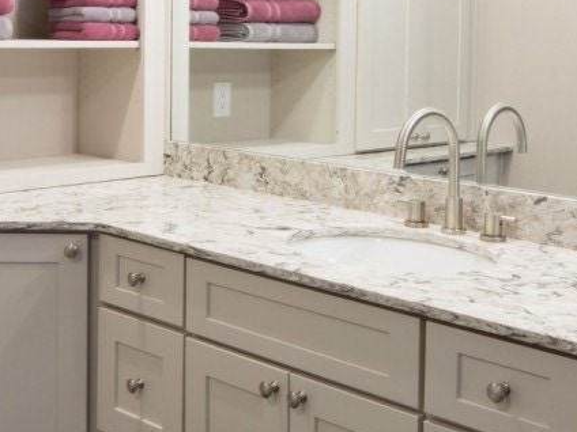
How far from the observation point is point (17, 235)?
2.36m

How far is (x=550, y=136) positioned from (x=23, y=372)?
1225 mm

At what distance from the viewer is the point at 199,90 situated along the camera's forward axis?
2940mm

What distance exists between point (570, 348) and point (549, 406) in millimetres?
105

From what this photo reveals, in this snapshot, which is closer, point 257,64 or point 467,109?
point 467,109

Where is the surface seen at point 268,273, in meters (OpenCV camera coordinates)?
(-0.04, 0.10, 1.98)

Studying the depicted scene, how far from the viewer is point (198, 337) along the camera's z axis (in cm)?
217

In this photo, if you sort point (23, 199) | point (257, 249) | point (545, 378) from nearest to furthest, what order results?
point (545, 378)
point (257, 249)
point (23, 199)

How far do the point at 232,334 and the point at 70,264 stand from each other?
1.59 ft

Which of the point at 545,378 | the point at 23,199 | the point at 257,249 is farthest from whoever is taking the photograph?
the point at 23,199

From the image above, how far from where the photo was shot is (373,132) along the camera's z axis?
252cm

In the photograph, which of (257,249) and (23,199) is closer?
(257,249)

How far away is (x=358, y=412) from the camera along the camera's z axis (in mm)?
1864

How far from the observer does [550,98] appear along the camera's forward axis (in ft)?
6.92

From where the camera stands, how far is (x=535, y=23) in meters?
2.11

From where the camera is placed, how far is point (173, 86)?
9.71ft

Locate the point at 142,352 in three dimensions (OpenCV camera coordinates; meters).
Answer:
(-0.30, 0.28, 2.31)

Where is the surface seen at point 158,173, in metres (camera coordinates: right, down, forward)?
(-0.35, -0.12, 3.00)

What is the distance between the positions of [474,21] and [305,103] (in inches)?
24.7

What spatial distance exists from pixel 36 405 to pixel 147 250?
472 millimetres

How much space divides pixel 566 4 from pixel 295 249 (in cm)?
72

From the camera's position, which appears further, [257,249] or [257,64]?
[257,64]

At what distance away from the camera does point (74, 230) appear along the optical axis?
2.37 m
